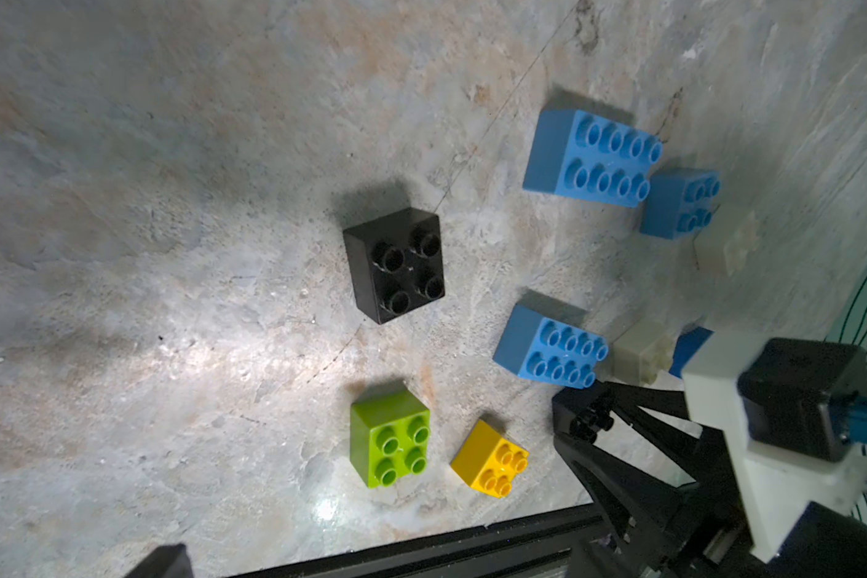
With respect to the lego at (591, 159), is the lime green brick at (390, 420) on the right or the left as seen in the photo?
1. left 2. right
1
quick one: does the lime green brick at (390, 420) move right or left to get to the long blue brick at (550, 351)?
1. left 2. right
2
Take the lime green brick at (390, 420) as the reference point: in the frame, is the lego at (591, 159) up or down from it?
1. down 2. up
2
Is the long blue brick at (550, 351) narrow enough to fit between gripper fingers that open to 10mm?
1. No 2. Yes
1
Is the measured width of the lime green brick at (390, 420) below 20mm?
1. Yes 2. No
2
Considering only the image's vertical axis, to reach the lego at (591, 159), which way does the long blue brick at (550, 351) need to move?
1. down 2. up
2
